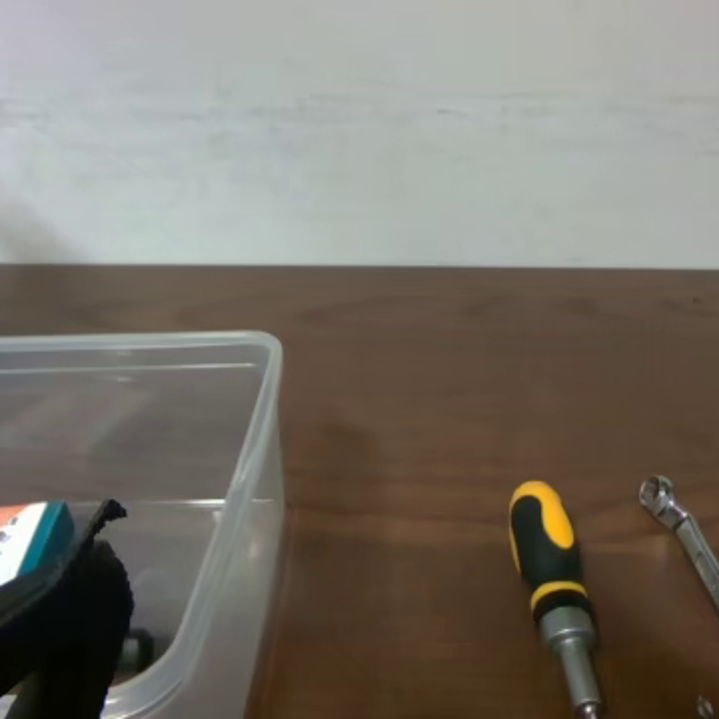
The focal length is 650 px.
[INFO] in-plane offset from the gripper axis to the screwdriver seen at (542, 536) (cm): 5 to the right; 12 down
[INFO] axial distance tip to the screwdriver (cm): 16
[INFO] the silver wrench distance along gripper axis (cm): 21
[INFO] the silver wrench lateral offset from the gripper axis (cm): 12 to the right
